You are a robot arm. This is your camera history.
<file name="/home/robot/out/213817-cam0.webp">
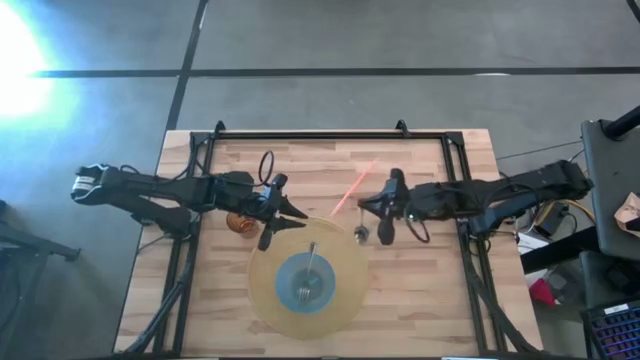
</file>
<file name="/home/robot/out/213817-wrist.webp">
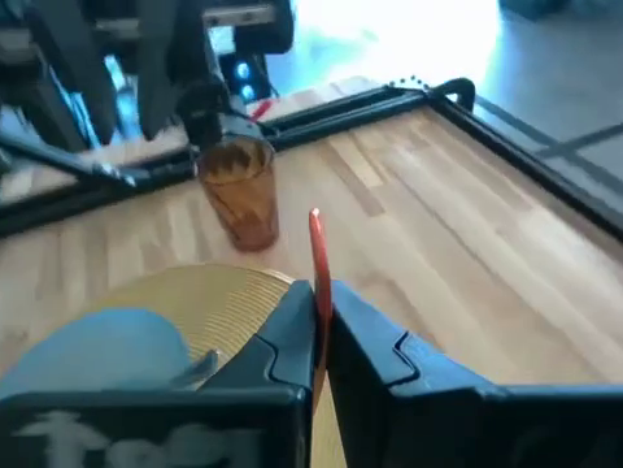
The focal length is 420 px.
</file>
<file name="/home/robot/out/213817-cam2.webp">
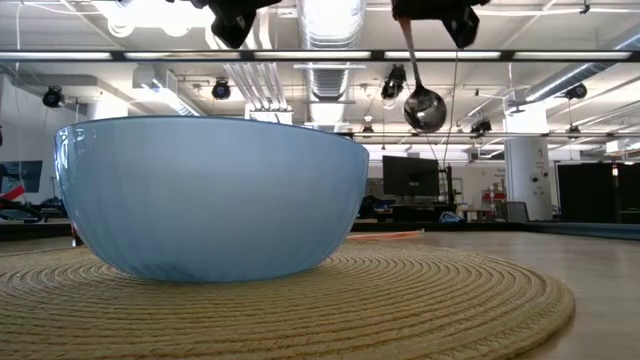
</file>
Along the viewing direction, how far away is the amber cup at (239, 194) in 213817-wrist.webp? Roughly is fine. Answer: 441 mm
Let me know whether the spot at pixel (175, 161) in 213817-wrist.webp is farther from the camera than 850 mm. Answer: no
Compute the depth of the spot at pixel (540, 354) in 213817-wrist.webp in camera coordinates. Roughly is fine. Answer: 376 mm
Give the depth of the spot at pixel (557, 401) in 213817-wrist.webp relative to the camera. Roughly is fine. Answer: 37 mm
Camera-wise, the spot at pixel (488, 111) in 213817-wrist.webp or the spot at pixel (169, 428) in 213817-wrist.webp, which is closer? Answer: the spot at pixel (169, 428) in 213817-wrist.webp
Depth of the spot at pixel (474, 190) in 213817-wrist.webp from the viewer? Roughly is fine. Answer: 541 mm
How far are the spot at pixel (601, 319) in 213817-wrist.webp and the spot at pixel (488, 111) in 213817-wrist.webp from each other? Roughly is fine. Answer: 2116 mm
